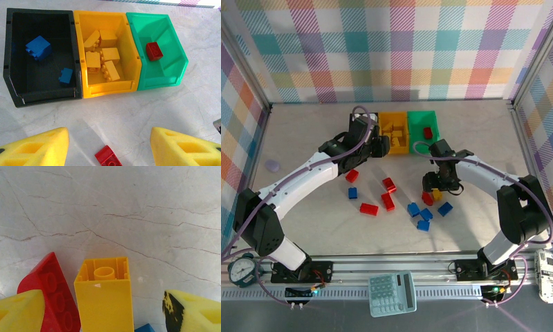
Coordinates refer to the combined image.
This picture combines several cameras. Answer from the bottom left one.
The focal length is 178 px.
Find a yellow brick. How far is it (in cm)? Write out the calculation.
Position in the image: (105, 304)
Opposite edges: (76, 300), (131, 296)
Size in pixels = √((131 − 76)² + (300 − 296)²) = 55 px
True size ≈ 3.1 cm
Distance = focal length × true size / size in pixels = 178 × 3.1 / 55 = 10.0 cm
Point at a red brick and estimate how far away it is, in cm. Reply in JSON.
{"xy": [55, 297], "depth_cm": 11.6}
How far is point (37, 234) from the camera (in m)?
0.128
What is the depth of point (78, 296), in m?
0.101
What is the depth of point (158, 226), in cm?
11.8
